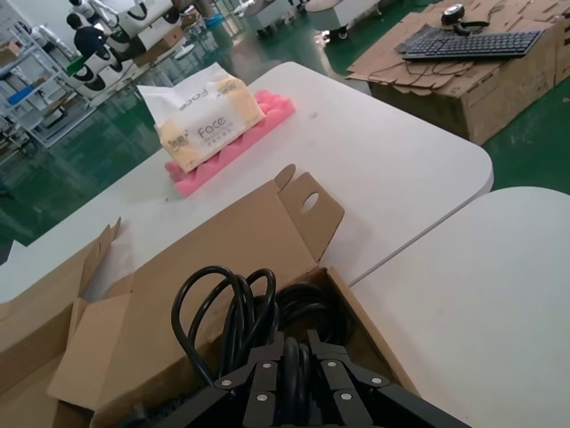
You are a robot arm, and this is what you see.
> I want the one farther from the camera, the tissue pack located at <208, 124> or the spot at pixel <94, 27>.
the spot at pixel <94, 27>
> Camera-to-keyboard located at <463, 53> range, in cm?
~118 centimetres
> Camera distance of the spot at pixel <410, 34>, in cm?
~149 centimetres
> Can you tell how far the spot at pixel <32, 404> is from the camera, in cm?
~41 centimetres
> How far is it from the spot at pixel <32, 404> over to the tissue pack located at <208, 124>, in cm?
~42 centimetres
